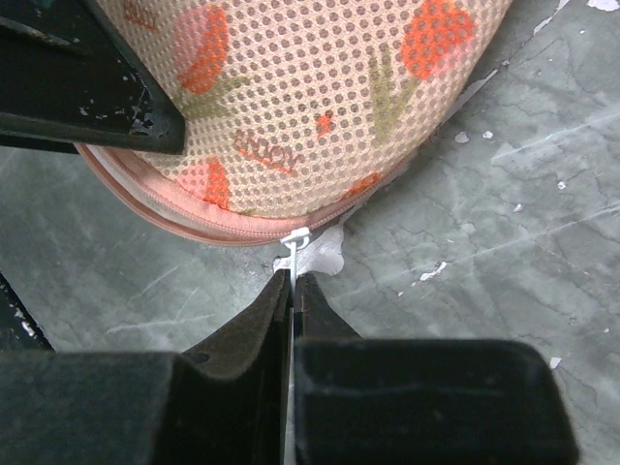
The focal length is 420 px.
1. whats closer to the camera the spot at pixel (360, 207) or the spot at pixel (179, 93)
The spot at pixel (179, 93)
2. Identify whichever of the spot at pixel (134, 172) and the spot at pixel (203, 268) lies farther from the camera.
The spot at pixel (203, 268)
3. closer to camera: the spot at pixel (324, 48) or the spot at pixel (26, 318)?
The spot at pixel (324, 48)
4. What's the distance to the spot at pixel (14, 193) from the camera position, in m?
0.207 m
5. The spot at pixel (179, 93) is how far from the spot at pixel (134, 172), in m?
0.030 m
6. Calculate the distance from the spot at pixel (203, 268) to the spot at pixel (360, 207). Measure in m.
0.070 m
7. How far off is the spot at pixel (324, 48) from the spot at pixel (26, 318), in m?
0.190 m
